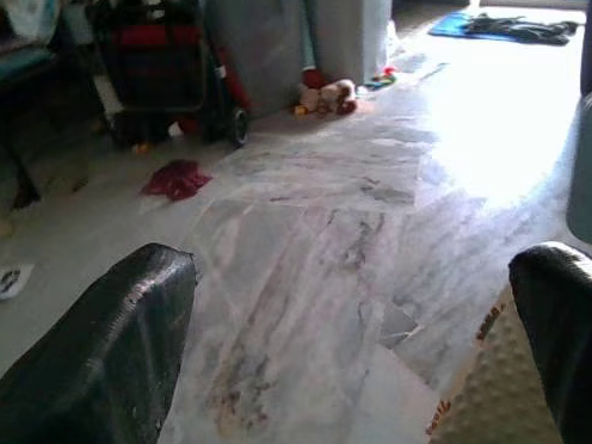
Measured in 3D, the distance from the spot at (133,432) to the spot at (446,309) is 109.5 cm.
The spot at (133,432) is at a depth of 7.3 cm.
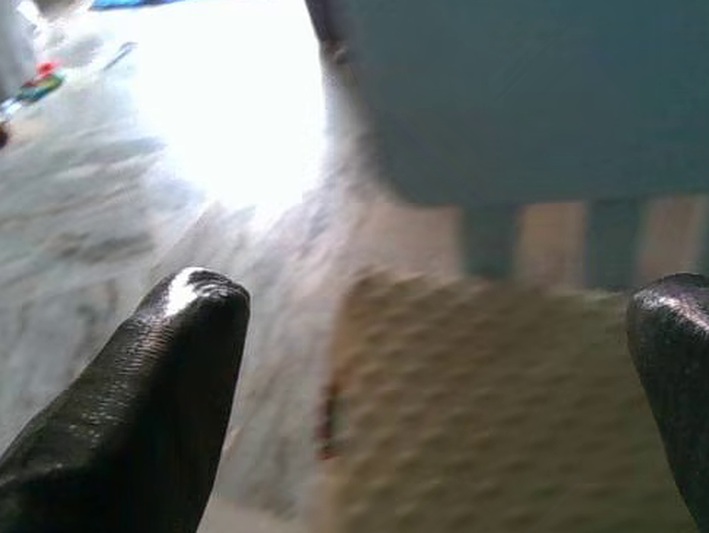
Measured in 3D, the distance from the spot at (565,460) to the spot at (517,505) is 3.5 cm.
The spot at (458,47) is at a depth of 34.7 cm.
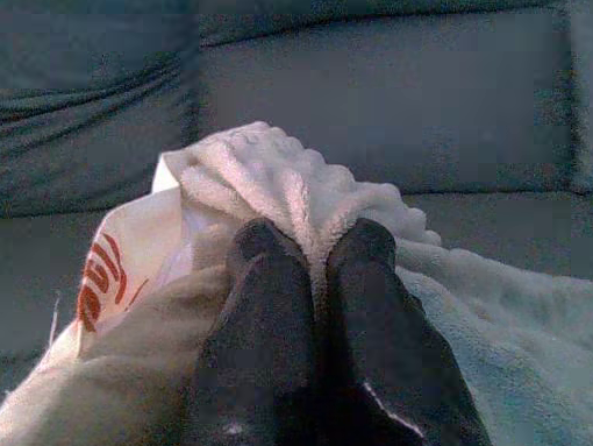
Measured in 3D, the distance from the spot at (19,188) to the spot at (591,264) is 74.5 cm.
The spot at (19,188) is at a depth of 68.6 cm.
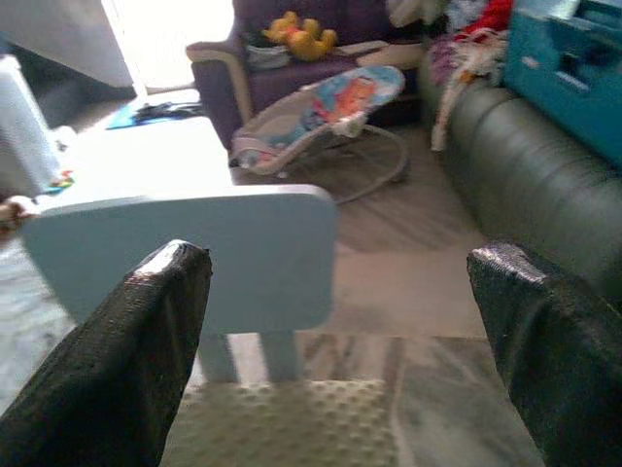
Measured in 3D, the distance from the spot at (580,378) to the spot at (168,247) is 8.2 cm.
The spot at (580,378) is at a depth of 6.3 cm.
